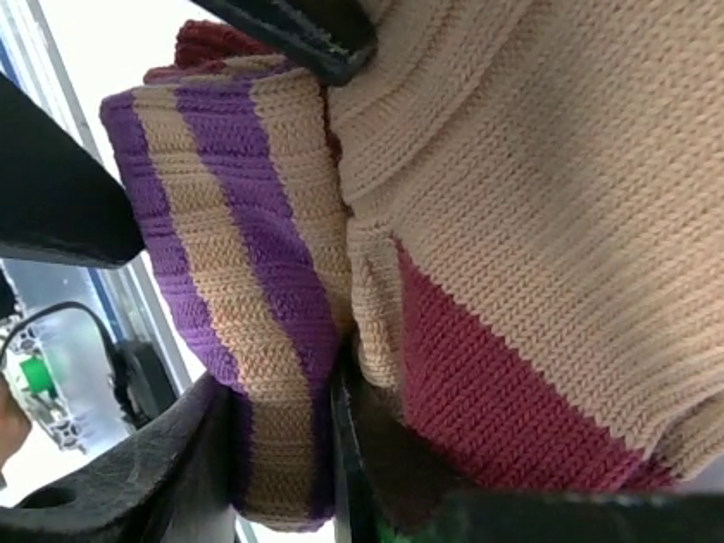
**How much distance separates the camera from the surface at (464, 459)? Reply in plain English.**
Approximately 9.6 centimeters.

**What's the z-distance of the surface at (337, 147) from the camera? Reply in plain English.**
Somewhere near 10.5 centimeters.

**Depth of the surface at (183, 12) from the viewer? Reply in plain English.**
About 15.9 centimeters.

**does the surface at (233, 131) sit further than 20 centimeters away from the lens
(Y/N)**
N

